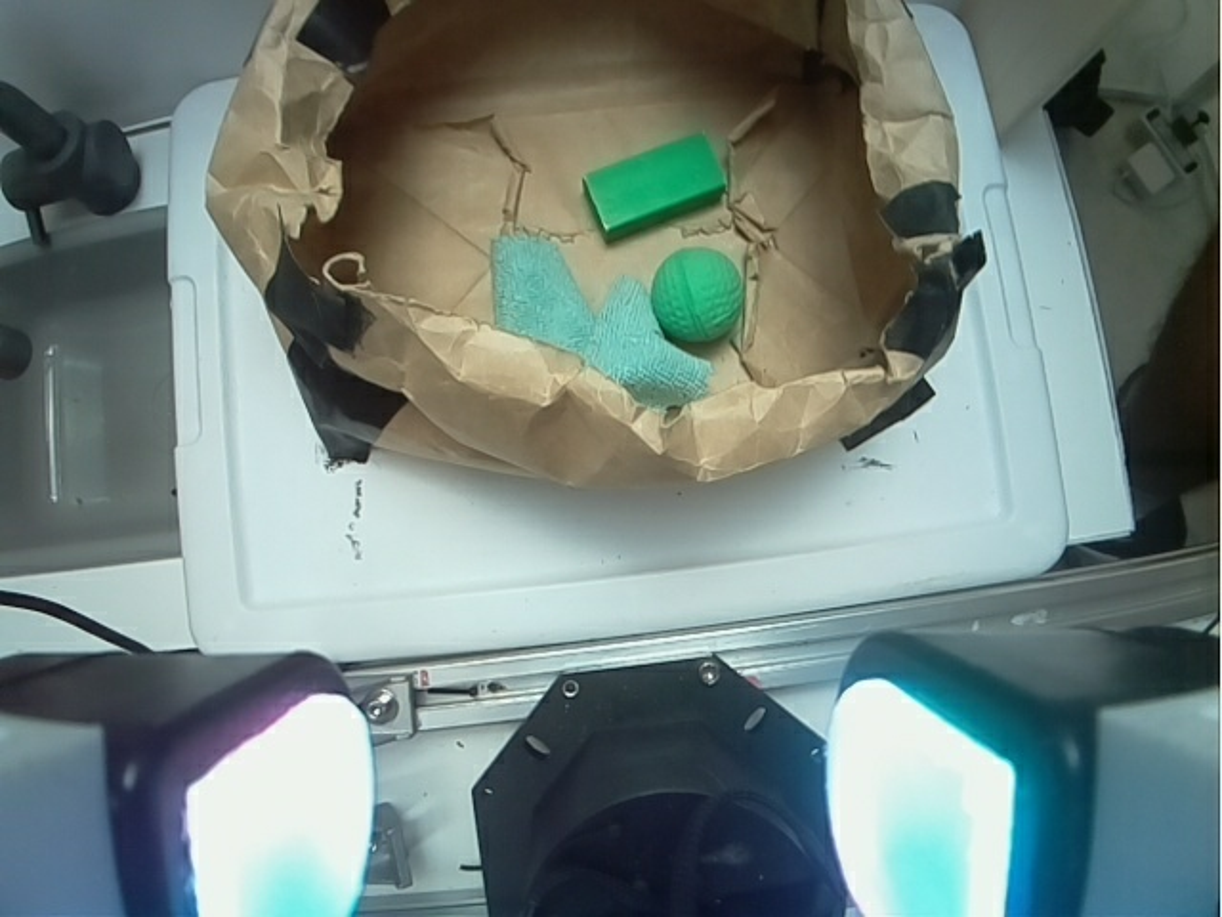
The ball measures 3.9 centimeters across.
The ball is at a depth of 26.6 centimeters.
